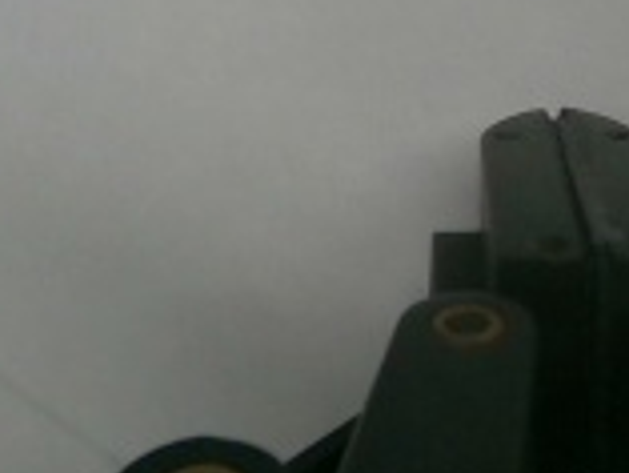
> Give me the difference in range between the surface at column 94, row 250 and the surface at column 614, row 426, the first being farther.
1.9 inches
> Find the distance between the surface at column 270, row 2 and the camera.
4.7 inches
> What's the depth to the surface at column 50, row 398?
4.7 inches
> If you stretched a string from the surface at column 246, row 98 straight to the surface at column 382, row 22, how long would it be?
0.8 inches
